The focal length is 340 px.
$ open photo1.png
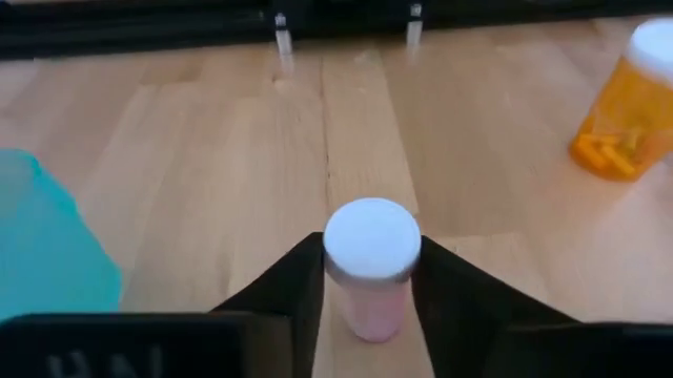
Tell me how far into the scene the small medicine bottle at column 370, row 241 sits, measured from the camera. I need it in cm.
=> The camera is 9.9 cm from the small medicine bottle at column 370, row 241.
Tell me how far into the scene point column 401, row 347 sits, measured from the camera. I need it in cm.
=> Somewhere near 13.5 cm.
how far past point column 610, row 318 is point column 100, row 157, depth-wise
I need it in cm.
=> Point column 100, row 157 is 7.6 cm farther back.
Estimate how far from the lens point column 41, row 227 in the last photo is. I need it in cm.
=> I'd say 10.8 cm.
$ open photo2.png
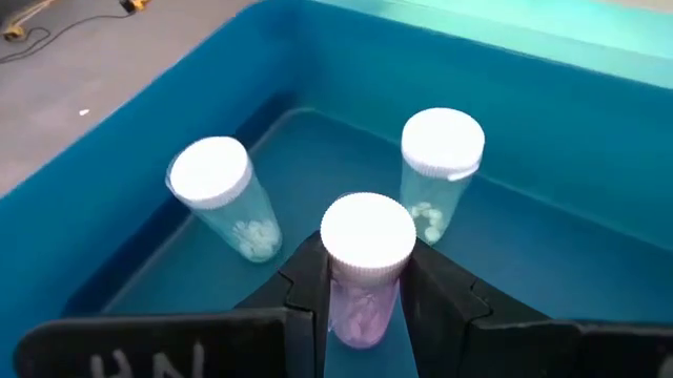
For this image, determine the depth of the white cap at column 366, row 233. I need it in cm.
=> Maybe 9.1 cm.
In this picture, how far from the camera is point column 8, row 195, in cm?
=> 11.0 cm or so.
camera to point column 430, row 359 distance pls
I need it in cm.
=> 7.7 cm from the camera.
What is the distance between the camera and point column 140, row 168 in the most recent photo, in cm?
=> It's roughly 14.6 cm from the lens.
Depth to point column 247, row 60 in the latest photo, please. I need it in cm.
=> I'd estimate 17.2 cm.
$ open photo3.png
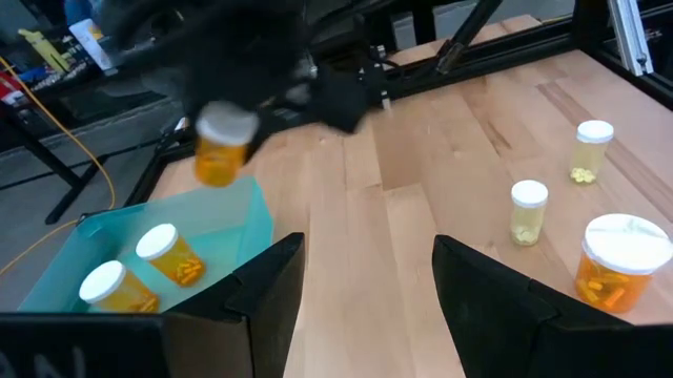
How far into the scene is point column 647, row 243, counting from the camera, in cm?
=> The depth is 21.7 cm.
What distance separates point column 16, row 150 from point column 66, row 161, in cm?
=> It's about 131.5 cm.
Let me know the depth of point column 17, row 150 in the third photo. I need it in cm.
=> The camera is 379.8 cm from point column 17, row 150 in the third photo.
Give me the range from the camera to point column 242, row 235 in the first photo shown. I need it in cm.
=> Looks like 17.2 cm.
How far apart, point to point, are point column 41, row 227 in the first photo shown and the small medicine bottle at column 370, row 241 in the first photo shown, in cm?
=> 10.5 cm
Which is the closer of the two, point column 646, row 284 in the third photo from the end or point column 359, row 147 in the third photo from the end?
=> Should be point column 646, row 284 in the third photo from the end.
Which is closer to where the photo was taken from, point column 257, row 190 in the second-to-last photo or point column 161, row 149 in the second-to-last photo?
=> Point column 257, row 190 in the second-to-last photo is nearer the lens.
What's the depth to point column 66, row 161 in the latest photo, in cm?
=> Its depth is about 313.0 cm.
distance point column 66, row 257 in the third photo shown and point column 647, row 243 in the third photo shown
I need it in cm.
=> I'd say 56.7 cm.
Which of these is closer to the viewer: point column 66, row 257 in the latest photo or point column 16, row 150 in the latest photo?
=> The closer one is point column 66, row 257 in the latest photo.
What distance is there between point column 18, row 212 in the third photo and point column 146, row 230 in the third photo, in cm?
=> Around 323.0 cm.
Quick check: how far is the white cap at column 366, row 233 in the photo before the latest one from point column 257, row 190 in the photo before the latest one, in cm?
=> ~5.5 cm
